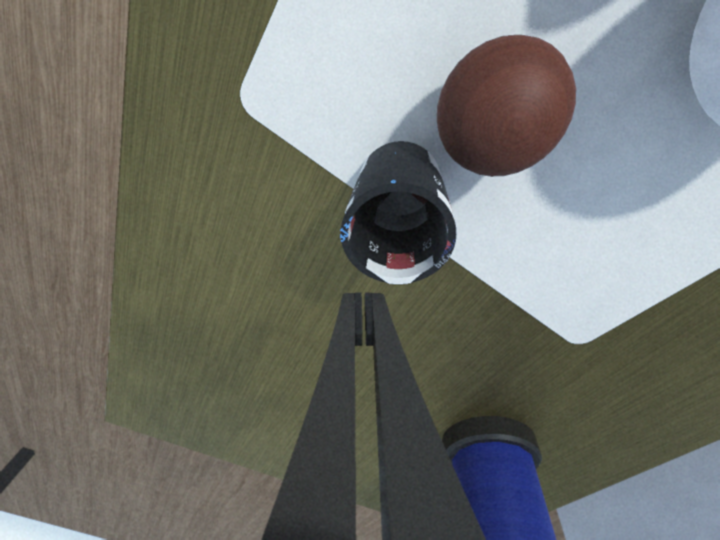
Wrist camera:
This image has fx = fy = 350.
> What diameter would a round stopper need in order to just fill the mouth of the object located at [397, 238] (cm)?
4.3
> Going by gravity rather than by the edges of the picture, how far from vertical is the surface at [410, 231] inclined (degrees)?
2
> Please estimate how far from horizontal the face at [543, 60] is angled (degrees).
51
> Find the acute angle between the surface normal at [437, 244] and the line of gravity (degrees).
89
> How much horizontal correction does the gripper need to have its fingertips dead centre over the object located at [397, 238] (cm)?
1.1
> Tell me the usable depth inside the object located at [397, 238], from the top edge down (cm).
6.2
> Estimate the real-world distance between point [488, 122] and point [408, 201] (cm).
7.9
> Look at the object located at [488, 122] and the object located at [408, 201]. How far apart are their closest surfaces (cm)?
0.9
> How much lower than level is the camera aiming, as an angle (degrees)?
54
